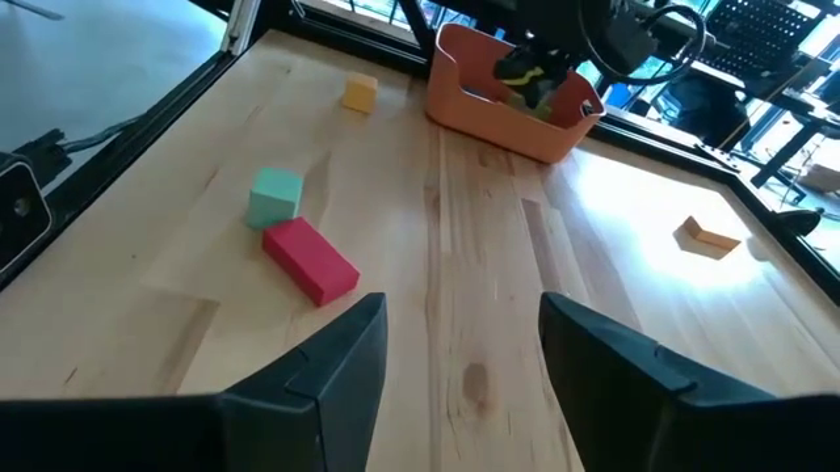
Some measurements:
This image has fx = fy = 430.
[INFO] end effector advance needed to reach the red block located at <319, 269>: 5.6 in.
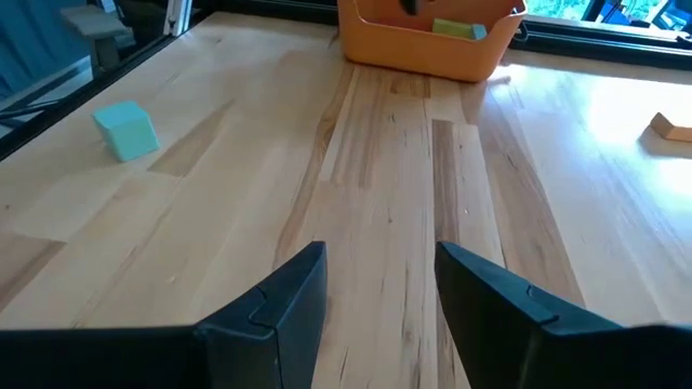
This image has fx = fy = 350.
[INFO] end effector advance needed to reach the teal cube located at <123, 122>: 6.0 in.
